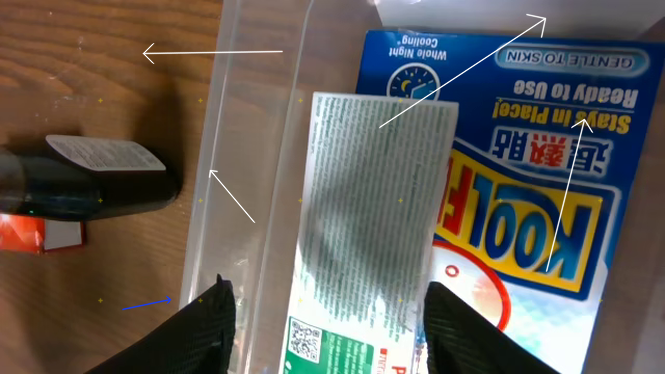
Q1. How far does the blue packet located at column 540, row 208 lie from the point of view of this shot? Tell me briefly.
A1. Estimated at 11.9 cm.

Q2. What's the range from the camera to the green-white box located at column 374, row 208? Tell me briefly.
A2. Looks like 11.0 cm.

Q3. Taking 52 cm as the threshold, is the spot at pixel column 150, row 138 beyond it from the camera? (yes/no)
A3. no

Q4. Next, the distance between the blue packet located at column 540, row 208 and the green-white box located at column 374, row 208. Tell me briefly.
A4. Just about 6.1 cm.

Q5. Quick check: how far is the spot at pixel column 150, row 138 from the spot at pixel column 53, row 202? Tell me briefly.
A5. About 8.2 cm apart.

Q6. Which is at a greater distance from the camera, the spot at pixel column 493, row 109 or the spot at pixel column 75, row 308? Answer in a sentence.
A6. The spot at pixel column 75, row 308 is further.

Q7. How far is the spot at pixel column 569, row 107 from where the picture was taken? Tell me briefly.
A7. Depth: 11.4 cm.

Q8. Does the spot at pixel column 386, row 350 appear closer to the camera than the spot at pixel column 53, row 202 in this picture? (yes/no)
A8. yes

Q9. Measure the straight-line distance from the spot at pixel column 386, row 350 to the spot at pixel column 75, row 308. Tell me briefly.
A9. Roughly 25.7 cm in a straight line.

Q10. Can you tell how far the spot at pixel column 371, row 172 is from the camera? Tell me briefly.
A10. About 11.1 cm from the camera.

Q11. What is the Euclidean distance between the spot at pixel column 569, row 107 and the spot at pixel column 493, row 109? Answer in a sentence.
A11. My estimate is 2.4 cm.

